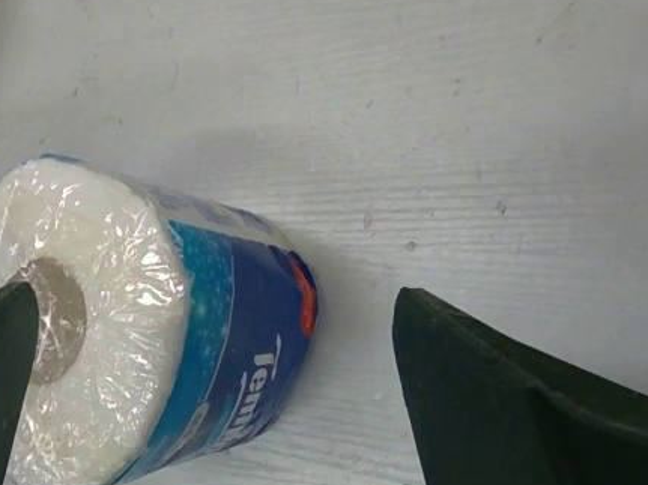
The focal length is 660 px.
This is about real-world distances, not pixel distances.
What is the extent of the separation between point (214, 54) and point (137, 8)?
0.059 m

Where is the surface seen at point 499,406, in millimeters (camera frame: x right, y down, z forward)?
(24, 23, 98)

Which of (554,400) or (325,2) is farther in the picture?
(325,2)

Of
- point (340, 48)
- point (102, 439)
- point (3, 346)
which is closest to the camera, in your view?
point (3, 346)

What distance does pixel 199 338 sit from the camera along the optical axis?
0.640ft

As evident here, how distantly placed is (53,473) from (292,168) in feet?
0.537

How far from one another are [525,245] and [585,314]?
0.106 ft

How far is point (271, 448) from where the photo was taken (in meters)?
0.287

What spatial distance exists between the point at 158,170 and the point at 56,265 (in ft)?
0.429

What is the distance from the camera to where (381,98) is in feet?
0.945

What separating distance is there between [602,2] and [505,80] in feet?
0.145

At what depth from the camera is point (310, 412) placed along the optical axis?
0.928 ft

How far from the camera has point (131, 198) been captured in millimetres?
194

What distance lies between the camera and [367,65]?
0.958 feet

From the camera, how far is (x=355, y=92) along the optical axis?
0.292m

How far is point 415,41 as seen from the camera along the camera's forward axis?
28.6 centimetres

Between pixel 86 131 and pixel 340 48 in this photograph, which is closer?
pixel 340 48

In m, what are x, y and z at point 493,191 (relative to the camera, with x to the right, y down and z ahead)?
(0.066, -0.020, 0.269)

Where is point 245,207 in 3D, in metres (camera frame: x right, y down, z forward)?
(-0.037, -0.016, 0.303)

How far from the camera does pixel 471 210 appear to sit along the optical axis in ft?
0.890

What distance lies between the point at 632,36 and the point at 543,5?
0.035 m

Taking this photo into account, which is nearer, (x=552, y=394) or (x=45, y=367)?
(x=552, y=394)

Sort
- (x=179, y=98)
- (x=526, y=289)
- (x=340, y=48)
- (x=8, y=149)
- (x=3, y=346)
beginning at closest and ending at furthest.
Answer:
(x=3, y=346) < (x=526, y=289) < (x=340, y=48) < (x=179, y=98) < (x=8, y=149)
